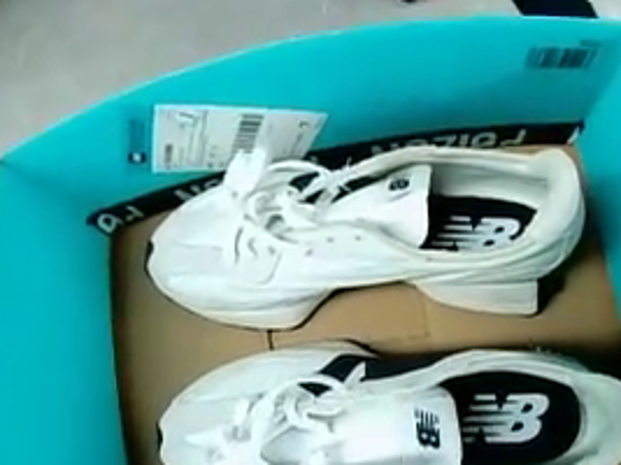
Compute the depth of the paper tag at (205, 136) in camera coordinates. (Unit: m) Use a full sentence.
The paper tag at (205, 136) has a depth from the camera of 0.314 metres.

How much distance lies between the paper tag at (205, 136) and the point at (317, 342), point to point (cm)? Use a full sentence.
The point at (317, 342) lies at a distance from the paper tag at (205, 136) of about 15.7 centimetres.

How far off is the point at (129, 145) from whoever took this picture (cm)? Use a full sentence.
The estimated depth of the point at (129, 145) from the camera is 30.8 centimetres.

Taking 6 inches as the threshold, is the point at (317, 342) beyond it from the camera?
yep

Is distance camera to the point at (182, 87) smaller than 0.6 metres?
yep

